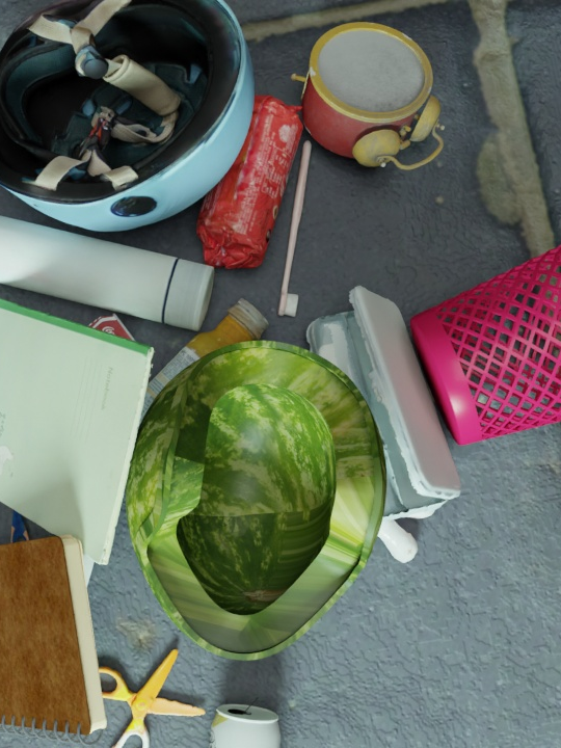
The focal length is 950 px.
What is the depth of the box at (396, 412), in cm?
86.8
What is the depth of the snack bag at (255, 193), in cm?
92.7
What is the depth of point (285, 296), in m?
0.946
